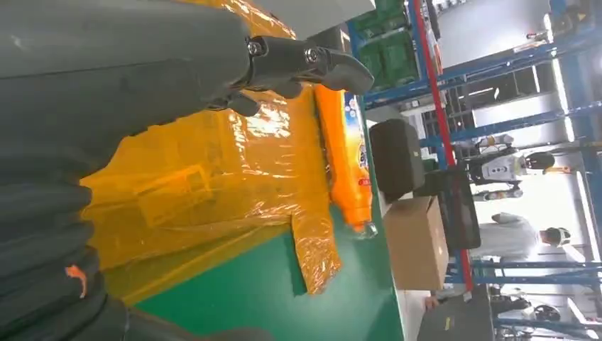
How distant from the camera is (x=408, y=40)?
2.30 meters

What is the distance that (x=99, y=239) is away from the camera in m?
0.20

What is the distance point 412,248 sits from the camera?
784 millimetres

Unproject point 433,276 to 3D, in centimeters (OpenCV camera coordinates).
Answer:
(32.6, 26.5, 76.5)

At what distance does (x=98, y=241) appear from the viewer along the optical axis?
20.4 cm

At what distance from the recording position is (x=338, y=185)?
51.1 centimetres

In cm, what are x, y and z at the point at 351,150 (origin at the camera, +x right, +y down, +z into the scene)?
(7.7, -3.6, 50.8)

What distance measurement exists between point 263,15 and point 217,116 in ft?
0.69

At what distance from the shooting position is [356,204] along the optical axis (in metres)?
0.51

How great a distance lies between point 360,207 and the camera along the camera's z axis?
0.51 m

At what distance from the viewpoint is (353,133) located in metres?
0.52

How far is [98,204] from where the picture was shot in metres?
0.21

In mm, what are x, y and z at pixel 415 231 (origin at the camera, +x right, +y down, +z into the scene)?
(285, 152, 779)

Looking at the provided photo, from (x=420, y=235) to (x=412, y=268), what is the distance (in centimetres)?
9.2
